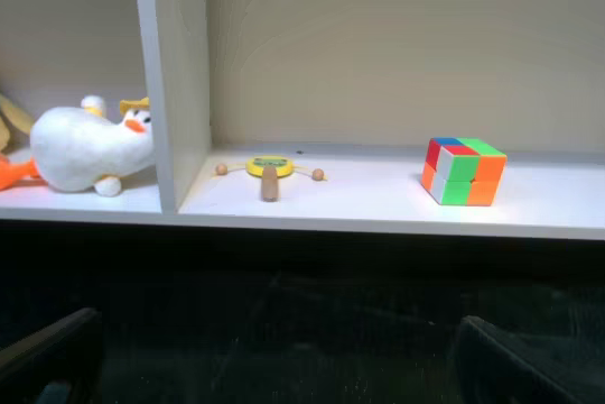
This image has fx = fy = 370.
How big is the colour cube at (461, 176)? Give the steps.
Actual span ≈ 6.6 cm
Endpoints: (456, 204), (470, 138)
Span in pixels = √((470 − 456)² + (204 − 138)²) = 67 px
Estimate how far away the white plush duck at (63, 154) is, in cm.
33.0
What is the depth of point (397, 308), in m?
0.34
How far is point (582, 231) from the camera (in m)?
0.32
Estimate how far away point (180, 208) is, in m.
0.32
